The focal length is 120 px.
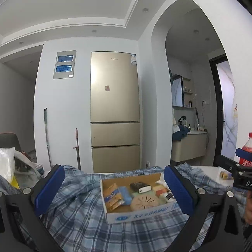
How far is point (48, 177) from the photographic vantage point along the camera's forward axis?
2.93 inches

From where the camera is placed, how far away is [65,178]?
1.238 ft

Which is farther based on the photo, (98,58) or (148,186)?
(98,58)

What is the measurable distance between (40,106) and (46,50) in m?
1.007

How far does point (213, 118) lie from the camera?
170.9 cm

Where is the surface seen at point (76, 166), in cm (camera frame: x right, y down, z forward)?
(-73.1, 60.0, 158.8)

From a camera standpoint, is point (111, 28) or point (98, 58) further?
point (111, 28)

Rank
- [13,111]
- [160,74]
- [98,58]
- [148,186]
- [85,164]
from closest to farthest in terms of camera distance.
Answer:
[148,186], [98,58], [160,74], [85,164], [13,111]

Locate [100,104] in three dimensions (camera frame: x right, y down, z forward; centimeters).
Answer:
(-25.7, -21.5, 116.6)

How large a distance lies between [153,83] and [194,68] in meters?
1.406

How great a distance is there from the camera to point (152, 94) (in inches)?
59.75

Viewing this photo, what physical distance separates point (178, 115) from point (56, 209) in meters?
2.127

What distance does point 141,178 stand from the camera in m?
0.413

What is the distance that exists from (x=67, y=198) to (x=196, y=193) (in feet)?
1.092

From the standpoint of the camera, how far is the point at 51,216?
0.178 metres

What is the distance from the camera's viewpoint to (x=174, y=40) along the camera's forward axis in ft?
5.009

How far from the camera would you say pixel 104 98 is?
3.853 ft
